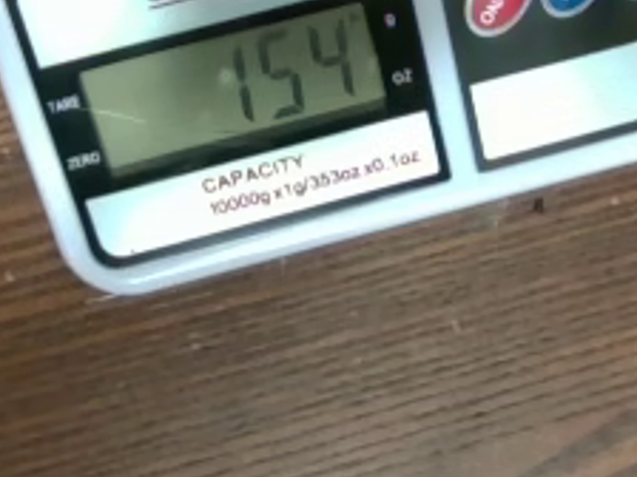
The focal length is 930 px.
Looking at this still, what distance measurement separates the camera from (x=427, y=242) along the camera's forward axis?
192 mm

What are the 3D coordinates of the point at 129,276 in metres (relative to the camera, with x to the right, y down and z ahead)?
(-0.035, 0.007, 0.175)

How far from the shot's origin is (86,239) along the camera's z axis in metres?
0.172

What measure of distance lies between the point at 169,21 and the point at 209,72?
0.44 inches

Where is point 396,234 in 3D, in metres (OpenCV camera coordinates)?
(0.016, -0.001, 0.191)

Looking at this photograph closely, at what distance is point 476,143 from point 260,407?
2.83 inches

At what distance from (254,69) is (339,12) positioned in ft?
0.060

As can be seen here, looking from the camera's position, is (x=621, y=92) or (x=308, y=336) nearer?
(x=621, y=92)

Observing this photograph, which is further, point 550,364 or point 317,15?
point 550,364

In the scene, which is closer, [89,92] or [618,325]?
[89,92]

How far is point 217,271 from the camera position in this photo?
177 mm

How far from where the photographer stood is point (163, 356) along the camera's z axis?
0.193 m

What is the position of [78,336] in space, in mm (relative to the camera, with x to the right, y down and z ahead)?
(-49, 20, 192)

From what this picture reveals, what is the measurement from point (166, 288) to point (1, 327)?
0.034m

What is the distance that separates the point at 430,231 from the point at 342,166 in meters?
0.030

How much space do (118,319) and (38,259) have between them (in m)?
0.020

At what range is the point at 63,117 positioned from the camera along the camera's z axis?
0.542 feet

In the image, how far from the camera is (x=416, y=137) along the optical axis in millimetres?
171

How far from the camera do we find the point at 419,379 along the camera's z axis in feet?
0.646

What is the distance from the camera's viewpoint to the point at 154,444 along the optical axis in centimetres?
19.6

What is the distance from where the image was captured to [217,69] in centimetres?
16.5
